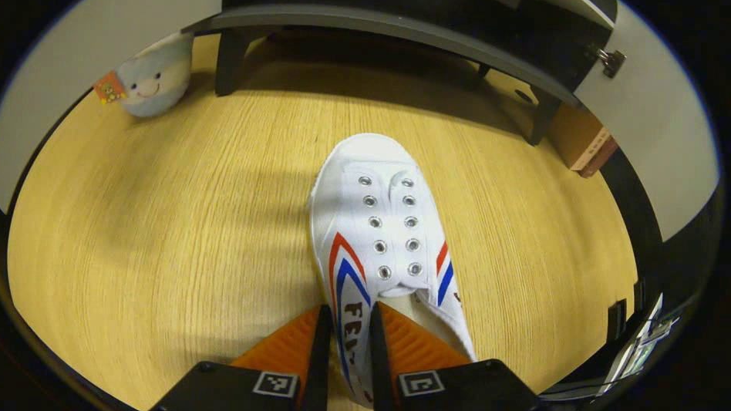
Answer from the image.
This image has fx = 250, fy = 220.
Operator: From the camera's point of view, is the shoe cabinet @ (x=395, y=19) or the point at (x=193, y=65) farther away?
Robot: point at (x=193, y=65)
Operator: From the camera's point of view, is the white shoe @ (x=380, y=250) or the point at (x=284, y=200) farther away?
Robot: point at (x=284, y=200)
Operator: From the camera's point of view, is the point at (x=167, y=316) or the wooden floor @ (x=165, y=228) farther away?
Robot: wooden floor @ (x=165, y=228)
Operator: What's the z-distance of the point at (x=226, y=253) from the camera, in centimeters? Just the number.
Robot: 15.4
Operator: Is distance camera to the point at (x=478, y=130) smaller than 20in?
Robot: Yes.
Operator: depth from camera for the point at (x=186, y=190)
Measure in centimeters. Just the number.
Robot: 16.8
